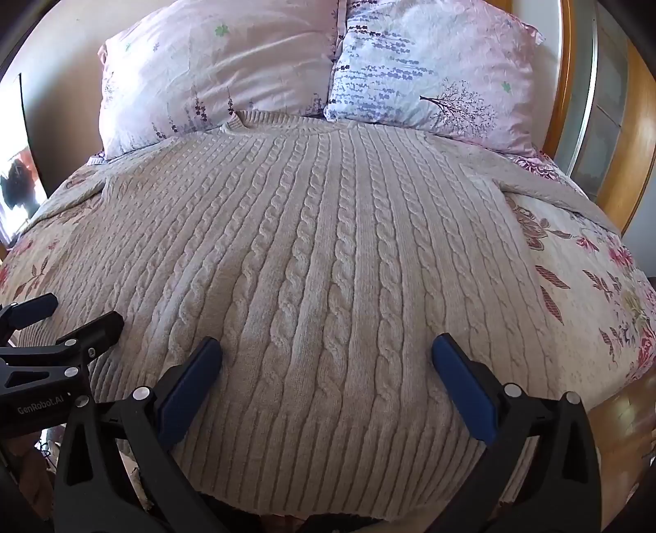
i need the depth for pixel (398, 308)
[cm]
11.9 cm
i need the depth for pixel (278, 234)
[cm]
15.8 cm
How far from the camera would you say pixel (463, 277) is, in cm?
13.3 cm
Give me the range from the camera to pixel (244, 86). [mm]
323 mm
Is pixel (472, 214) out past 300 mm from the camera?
no
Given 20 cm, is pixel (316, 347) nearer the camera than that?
yes
